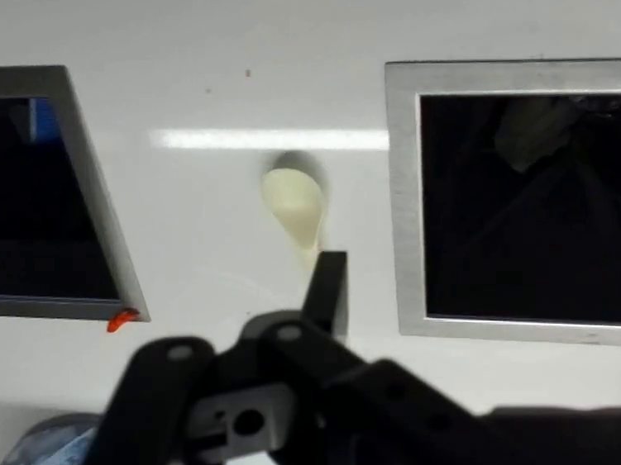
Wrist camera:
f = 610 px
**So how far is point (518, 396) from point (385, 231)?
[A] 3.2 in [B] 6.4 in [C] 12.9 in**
B

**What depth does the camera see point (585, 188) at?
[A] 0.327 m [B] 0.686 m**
A

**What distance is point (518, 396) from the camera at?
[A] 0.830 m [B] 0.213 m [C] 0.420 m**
C

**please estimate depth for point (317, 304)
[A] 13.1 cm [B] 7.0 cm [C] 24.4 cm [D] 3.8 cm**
A

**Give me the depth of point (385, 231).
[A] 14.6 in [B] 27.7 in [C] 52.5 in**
A

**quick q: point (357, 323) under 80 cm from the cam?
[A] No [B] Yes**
B

